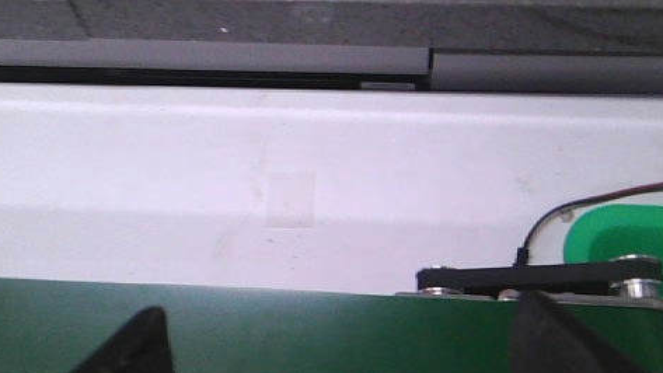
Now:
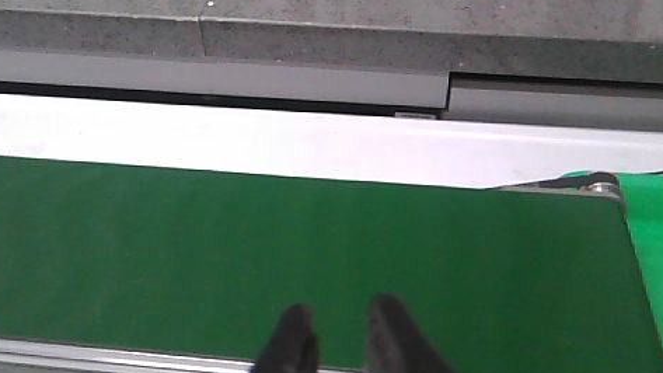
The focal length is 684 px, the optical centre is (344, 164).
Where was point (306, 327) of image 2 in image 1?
on the gripper
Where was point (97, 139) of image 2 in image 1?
out of view
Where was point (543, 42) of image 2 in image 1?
[562, 11]
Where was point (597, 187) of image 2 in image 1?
[635, 285]
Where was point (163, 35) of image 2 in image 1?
[23, 16]
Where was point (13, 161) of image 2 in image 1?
out of view
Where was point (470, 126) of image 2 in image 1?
[459, 103]
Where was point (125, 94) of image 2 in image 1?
[0, 77]
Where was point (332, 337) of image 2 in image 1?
out of view
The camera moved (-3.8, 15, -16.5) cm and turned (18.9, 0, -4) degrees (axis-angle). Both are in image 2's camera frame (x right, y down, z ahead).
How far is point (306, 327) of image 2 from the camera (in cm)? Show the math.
In image 1: it moves with the camera, so can't triangulate
Estimated depth ≈ 11.1 cm
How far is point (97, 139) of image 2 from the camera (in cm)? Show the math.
In image 1: out of view, so can't triangulate
Estimated depth ≈ 60.1 cm
